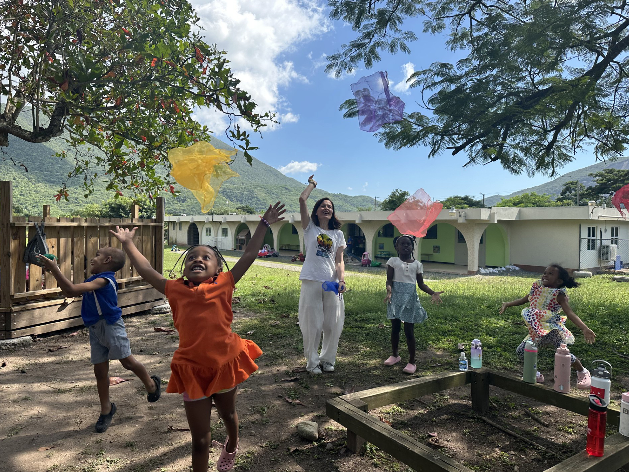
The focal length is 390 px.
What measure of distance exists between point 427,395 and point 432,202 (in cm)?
342

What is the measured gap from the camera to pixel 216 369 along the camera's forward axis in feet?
7.71

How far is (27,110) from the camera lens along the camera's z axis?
6.03 m

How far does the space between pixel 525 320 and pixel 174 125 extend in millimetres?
6221

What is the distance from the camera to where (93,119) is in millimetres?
6343

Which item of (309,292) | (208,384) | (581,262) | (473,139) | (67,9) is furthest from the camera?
(581,262)

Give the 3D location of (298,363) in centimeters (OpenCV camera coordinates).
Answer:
(-21, 167, 504)

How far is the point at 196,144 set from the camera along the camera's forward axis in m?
3.01

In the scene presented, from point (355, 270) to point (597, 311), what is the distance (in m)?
12.3

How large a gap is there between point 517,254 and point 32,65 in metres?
22.0

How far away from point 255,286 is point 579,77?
9.23m

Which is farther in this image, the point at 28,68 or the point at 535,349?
the point at 28,68

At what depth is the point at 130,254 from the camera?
2609 mm

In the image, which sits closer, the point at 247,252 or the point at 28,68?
the point at 247,252

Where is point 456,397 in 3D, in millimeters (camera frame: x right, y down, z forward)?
(1490, 1694, 4050)

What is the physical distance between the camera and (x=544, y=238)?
789 inches

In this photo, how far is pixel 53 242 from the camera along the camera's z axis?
20.4 ft

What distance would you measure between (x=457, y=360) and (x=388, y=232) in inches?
857

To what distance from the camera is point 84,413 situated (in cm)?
356

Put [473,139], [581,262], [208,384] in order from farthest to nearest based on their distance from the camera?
[581,262], [473,139], [208,384]

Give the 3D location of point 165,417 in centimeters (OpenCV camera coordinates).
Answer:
(-136, 166, 353)

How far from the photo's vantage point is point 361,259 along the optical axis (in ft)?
82.7

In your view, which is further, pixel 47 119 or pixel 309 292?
pixel 47 119
